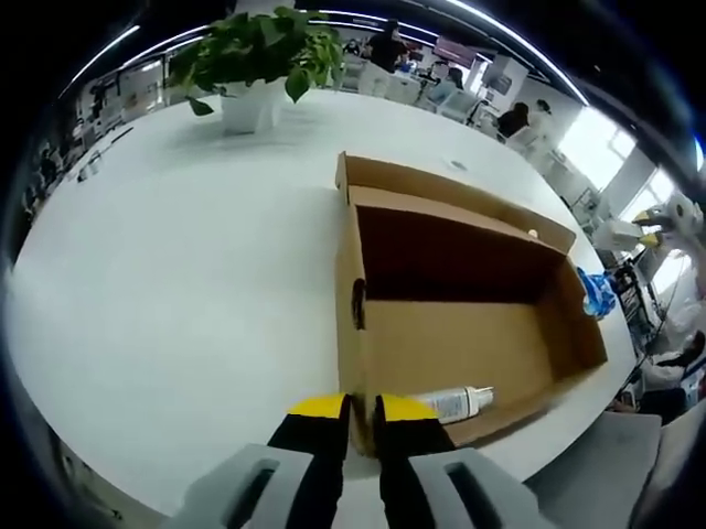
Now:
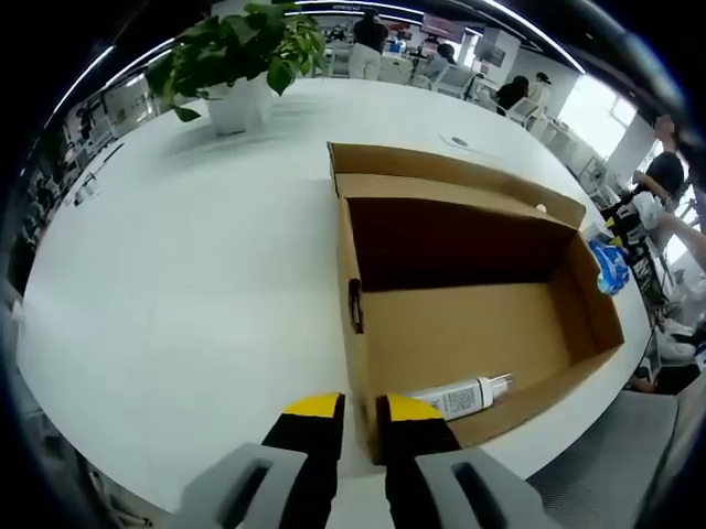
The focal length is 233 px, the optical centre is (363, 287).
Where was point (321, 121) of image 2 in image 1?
[329, 132]
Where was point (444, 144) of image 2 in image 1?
[444, 167]
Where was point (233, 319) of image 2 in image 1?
[231, 313]
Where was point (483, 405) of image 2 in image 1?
[469, 413]
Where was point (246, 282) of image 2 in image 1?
[247, 279]
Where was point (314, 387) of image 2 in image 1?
[312, 389]
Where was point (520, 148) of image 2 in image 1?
[516, 175]
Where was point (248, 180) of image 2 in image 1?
[255, 181]
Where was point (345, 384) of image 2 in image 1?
[338, 386]
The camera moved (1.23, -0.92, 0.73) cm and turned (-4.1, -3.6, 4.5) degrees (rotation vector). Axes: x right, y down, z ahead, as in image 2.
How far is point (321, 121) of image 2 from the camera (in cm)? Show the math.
Match in image 1: (329, 132)
Lens distortion: too large to triangulate
Depth by eye ≈ 38.4 cm
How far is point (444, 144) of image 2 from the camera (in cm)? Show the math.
Match in image 1: (444, 167)
Lens distortion: too large to triangulate
Depth by eye ≈ 39.7 cm
